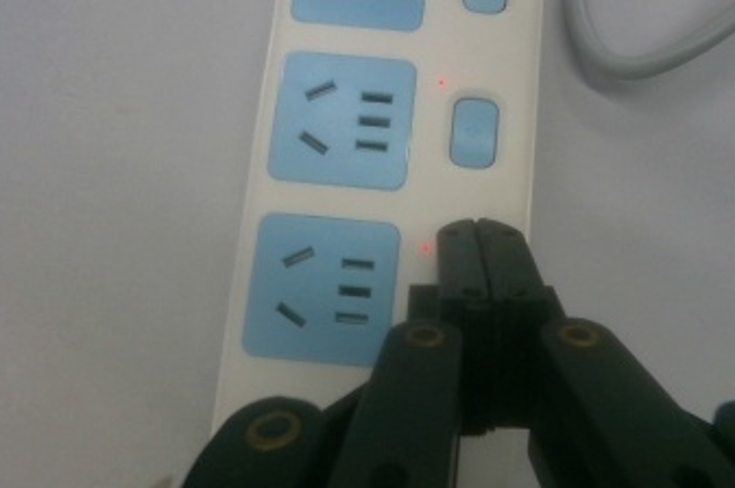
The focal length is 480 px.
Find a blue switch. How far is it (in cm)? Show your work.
Position in the image: (474, 142)
Endpoints: (471, 166), (478, 99)
Size in pixels = √((478 - 471)² + (166 - 99)²) = 67 px
True size ≈ 1.8 cm
Distance = focal length · true size / size in pixels = 480 · 1.8 / 67 = 12.9 cm
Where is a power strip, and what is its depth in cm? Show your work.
Position in the image: (398, 129)
Endpoints: (248, 178), (529, 216)
Size in pixels = √((529 - 248)² + (216 - 178)²) = 284 px
True size ≈ 7.0 cm
Distance = focal length · true size / size in pixels = 480 · 7.0 / 284 = 11.8 cm
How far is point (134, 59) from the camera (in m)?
0.151
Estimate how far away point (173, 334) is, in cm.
13.9
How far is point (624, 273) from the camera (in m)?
0.143
